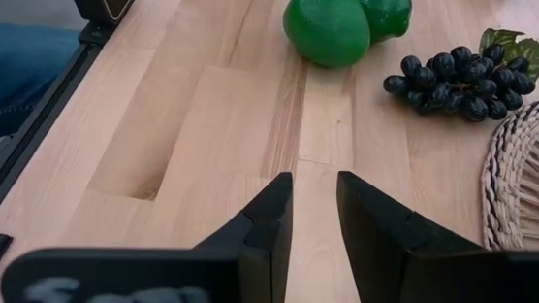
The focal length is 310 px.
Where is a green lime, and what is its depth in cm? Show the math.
Location: (326, 24)
Edges: (289, 2), (366, 48)
Apparent size = √((366 - 289)² + (48 - 2)²) = 90 px
Physical size ≈ 7.9 cm
Depth = focal length · physical size / apparent size = 310 · 7.9 / 90 = 27.2 cm
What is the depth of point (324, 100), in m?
0.280
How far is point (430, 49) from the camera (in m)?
0.343
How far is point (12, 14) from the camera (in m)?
1.324
